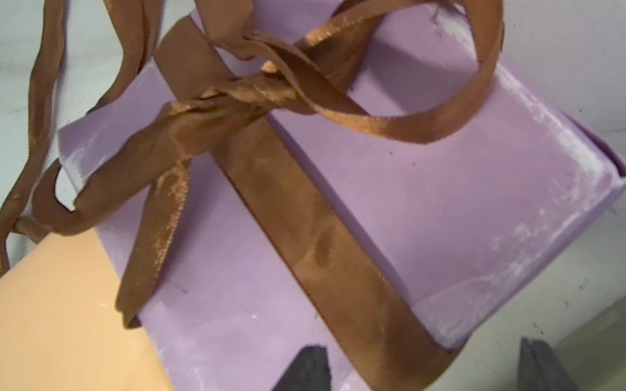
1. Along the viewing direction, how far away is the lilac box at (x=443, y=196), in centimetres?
11 centimetres
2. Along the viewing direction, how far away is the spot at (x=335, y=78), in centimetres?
12 centimetres
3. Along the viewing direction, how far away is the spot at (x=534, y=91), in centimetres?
10 centimetres
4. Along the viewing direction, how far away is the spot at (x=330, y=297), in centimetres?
12 centimetres
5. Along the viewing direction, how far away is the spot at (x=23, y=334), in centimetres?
20 centimetres
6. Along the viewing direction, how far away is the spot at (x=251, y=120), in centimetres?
13 centimetres
